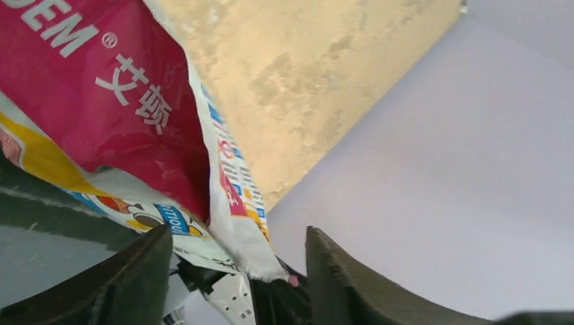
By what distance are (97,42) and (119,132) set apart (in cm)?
5.2

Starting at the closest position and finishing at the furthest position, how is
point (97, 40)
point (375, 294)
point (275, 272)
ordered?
point (375, 294), point (97, 40), point (275, 272)

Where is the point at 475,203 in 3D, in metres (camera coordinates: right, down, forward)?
(0.386, 0.084, 0.808)

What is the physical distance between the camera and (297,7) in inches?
21.26

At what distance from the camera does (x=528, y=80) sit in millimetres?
855

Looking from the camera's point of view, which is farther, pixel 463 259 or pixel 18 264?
pixel 463 259

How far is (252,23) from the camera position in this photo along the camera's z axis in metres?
0.504

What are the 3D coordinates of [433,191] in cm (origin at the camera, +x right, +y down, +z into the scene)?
(31.3, 6.3, 84.3)

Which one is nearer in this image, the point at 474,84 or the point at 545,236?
the point at 545,236

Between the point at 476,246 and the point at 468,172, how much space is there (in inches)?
6.07

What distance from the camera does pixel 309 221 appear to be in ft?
2.993

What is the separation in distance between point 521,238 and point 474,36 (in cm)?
46.9

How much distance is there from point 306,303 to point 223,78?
0.362 metres

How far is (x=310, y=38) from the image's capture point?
606 millimetres

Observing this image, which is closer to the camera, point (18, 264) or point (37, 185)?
point (37, 185)

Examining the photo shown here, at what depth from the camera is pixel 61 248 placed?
0.521m

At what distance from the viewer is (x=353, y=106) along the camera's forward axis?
0.861m

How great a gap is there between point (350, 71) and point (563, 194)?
1.548ft

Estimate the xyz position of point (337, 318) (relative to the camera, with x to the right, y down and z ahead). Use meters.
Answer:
(0.012, 0.037, 0.092)

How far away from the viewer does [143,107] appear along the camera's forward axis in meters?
0.222

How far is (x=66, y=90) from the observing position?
0.673 feet

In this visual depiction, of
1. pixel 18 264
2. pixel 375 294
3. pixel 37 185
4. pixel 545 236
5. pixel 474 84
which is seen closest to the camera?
pixel 375 294

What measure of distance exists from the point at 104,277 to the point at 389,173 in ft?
2.771
